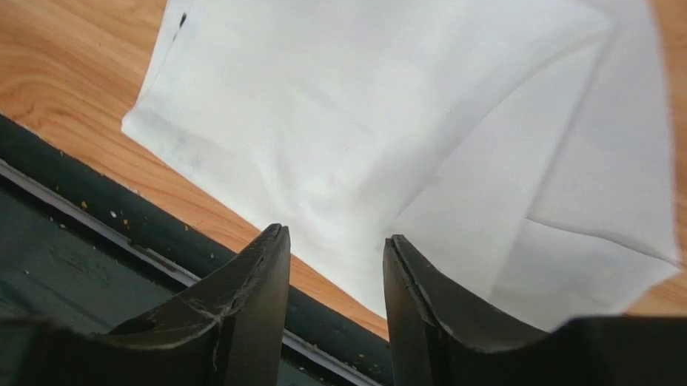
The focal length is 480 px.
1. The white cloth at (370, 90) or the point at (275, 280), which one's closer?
The point at (275, 280)
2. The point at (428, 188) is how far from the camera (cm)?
19.6 cm
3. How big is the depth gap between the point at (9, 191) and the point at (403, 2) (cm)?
6.9 cm
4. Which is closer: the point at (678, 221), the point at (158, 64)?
The point at (678, 221)
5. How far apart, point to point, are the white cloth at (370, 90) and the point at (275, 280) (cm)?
9.4 cm
